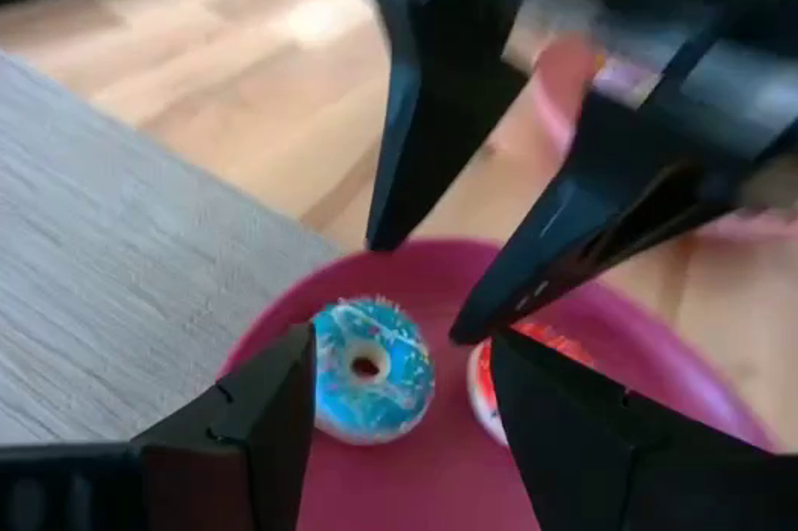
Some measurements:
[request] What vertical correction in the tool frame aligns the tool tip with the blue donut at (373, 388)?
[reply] 1.4 in down
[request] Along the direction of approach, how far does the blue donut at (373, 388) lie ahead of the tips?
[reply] About 1.5 in
